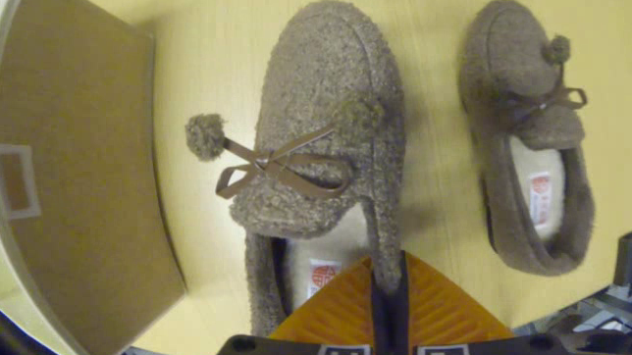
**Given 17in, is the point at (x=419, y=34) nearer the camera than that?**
Yes.

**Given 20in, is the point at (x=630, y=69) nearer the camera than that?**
Yes.

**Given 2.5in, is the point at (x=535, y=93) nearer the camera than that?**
No.

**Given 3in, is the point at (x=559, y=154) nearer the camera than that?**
No.

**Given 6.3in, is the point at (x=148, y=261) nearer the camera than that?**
No.

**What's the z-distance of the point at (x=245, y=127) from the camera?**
246mm.

